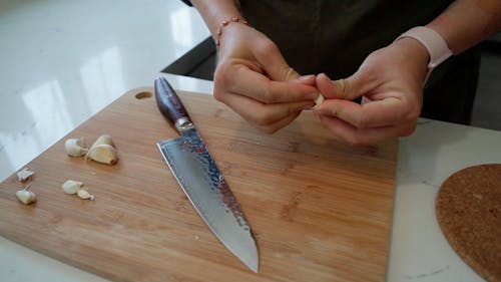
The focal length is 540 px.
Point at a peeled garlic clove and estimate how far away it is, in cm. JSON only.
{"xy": [103, 154], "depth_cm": 70.6}
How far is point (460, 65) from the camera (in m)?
0.864
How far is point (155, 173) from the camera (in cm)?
69.9
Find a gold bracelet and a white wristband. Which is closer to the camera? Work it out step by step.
Gold bracelet: pixel (225, 24), depth ≈ 75.2 cm
White wristband: pixel (430, 45), depth ≈ 68.3 cm
Depths: 68.3 < 75.2
Answer: white wristband
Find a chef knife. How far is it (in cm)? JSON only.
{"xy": [203, 180], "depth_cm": 68.0}
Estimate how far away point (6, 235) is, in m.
0.620
